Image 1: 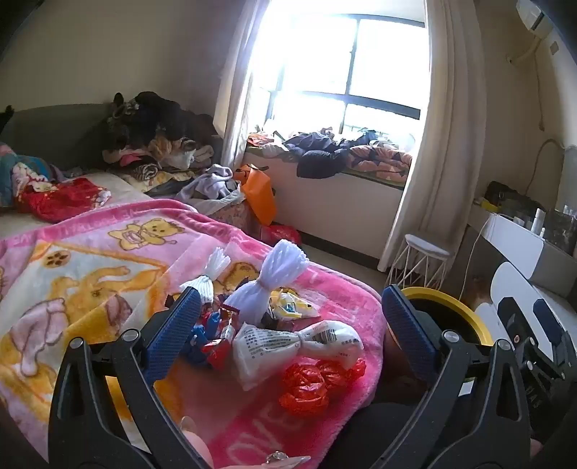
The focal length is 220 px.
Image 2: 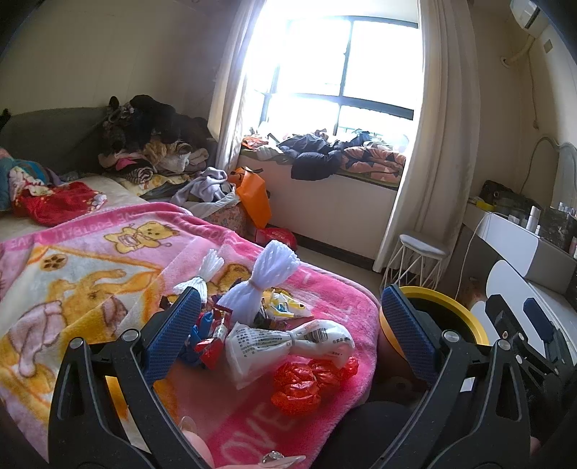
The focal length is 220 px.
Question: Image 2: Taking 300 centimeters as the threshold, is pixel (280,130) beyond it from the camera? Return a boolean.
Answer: False

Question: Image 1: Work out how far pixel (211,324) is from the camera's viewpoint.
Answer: Pixel (211,324) sits 23 centimeters from the camera.

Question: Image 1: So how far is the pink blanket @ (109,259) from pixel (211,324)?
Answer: Between the pink blanket @ (109,259) and pixel (211,324), the distance is 33 centimeters.

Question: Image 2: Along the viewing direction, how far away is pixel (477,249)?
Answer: Relative to the camera, pixel (477,249) sits at a depth of 111 centimeters.

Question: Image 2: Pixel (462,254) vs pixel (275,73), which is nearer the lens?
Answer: Weighing pixel (462,254) against pixel (275,73) for camera distance, the nearer is pixel (462,254).

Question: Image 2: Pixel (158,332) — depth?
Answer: Looking through the camera, pixel (158,332) is about 7 centimeters away.

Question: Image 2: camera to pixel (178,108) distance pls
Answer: Pixel (178,108) sits 207 centimeters from the camera.

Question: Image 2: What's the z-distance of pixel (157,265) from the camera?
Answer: The distance between the lens and pixel (157,265) is 41 centimeters.

